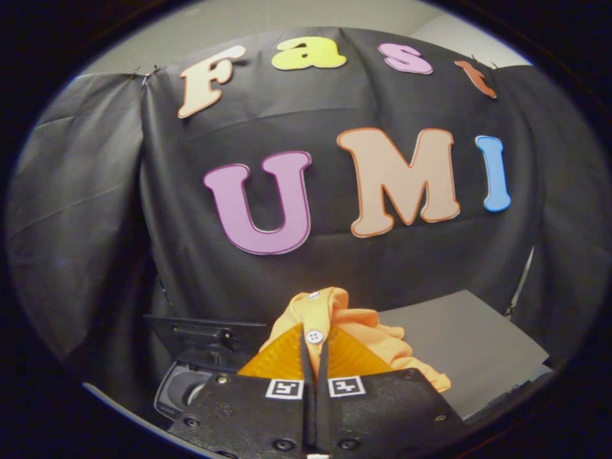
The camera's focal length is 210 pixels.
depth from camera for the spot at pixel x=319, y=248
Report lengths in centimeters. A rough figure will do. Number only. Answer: 53
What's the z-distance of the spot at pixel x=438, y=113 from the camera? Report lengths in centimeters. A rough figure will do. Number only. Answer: 43
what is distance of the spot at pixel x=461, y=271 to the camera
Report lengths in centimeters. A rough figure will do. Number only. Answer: 53
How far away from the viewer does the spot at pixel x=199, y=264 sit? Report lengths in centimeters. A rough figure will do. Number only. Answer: 59
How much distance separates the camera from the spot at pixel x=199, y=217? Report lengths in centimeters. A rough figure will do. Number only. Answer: 56
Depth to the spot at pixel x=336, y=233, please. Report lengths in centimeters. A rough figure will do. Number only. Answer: 52
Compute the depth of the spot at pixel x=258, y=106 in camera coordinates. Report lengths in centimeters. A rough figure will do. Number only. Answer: 46
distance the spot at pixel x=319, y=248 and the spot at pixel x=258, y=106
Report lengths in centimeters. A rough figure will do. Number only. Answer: 47
